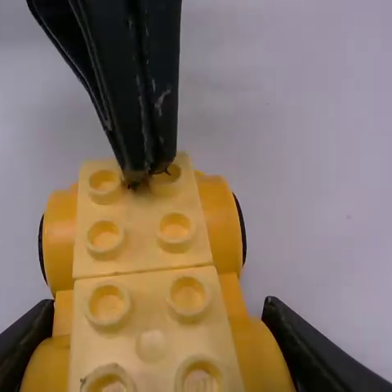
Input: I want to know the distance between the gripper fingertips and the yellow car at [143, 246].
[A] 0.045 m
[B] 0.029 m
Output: [B] 0.029 m
